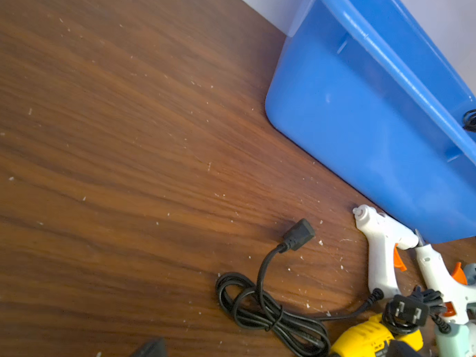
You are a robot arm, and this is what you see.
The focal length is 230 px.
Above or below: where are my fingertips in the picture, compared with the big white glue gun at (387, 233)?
below
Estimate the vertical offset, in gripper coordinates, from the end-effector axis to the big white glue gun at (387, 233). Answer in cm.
down: 5.7
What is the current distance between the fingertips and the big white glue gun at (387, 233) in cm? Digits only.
22.5
